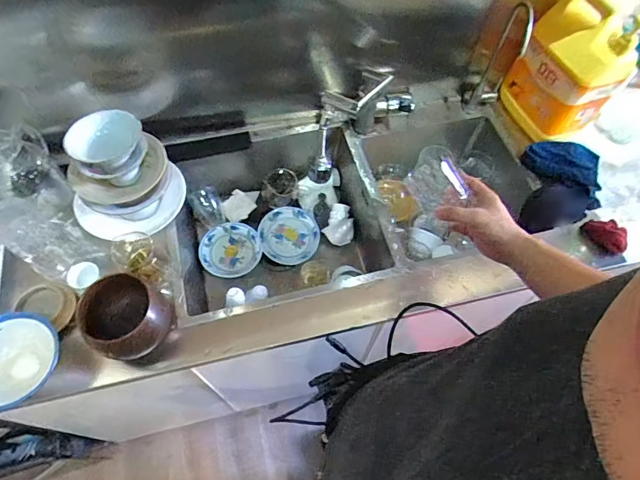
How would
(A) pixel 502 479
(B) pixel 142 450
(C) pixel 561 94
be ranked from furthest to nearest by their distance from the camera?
(B) pixel 142 450, (C) pixel 561 94, (A) pixel 502 479

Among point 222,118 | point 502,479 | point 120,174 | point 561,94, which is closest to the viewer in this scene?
point 502,479

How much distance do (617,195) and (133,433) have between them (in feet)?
4.681

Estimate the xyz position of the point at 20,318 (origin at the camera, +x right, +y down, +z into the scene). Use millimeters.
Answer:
(-499, 131, 708)

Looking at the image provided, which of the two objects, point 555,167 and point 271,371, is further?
point 271,371

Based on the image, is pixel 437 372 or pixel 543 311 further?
pixel 437 372

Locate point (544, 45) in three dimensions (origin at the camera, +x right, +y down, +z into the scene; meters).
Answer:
(0.482, -0.418, 0.913)

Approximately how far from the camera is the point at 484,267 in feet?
2.730

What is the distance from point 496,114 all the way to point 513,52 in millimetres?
149

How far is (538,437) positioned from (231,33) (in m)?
1.294

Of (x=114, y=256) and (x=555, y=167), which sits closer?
(x=114, y=256)

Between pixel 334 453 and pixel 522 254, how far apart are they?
0.365 m

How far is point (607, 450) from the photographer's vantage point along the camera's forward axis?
0.624ft

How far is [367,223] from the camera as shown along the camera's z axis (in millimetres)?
1076

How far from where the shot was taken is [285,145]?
1.056 meters

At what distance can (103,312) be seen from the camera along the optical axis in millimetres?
745

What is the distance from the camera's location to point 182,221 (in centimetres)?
104.9

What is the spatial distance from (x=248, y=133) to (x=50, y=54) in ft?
1.358

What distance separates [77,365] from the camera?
0.777m

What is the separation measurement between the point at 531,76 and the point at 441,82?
0.696ft

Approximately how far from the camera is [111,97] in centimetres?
99.9

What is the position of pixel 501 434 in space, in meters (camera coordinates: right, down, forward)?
(0.102, 0.109, 0.238)

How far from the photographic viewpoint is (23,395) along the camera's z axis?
2.210ft
